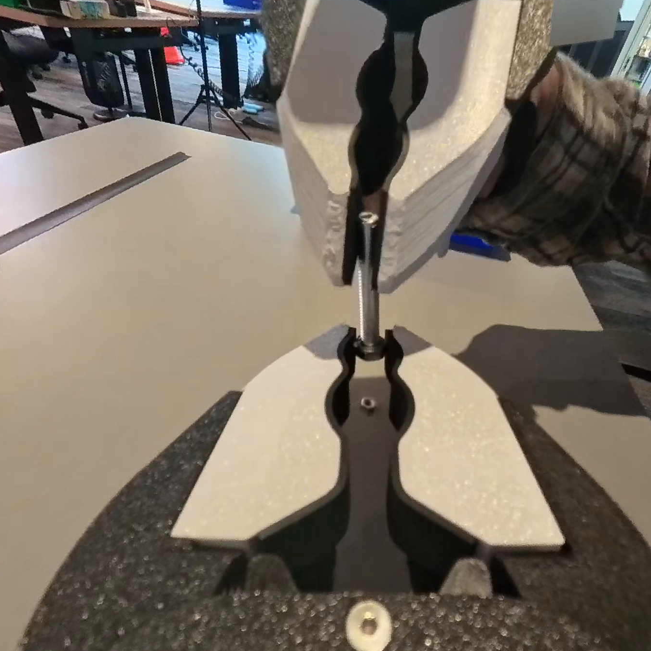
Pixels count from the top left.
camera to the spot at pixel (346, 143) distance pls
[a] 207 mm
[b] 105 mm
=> [b]
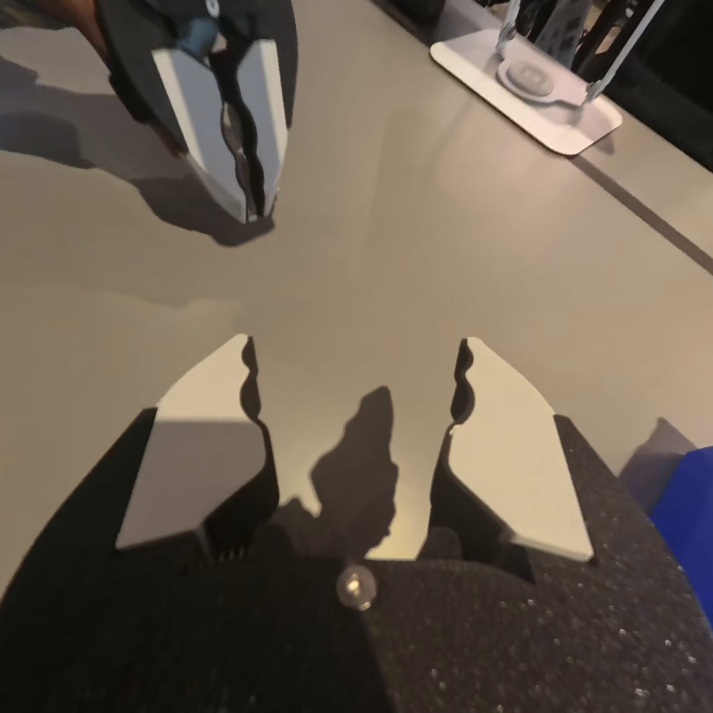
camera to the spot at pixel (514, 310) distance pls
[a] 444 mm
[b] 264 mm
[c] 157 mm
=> [b]
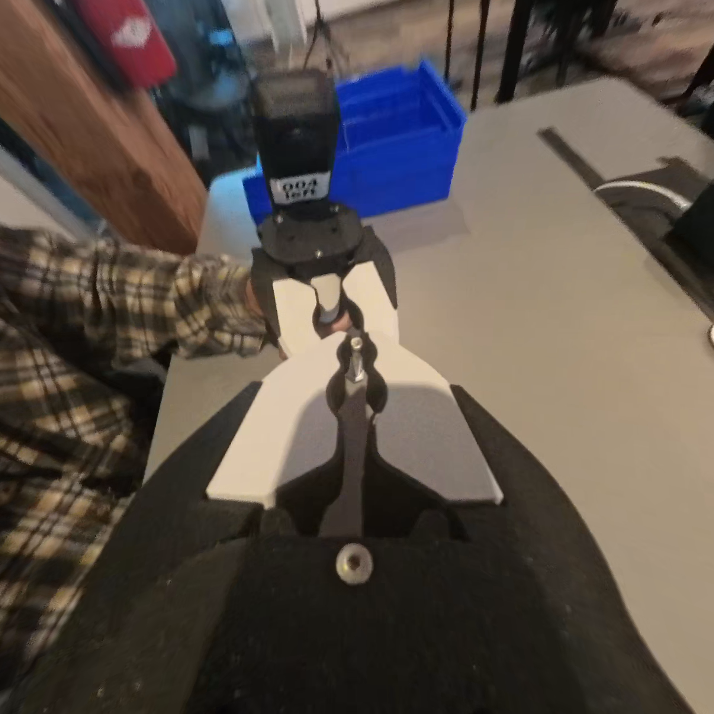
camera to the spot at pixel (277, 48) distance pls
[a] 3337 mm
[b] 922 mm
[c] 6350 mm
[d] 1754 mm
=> [a]
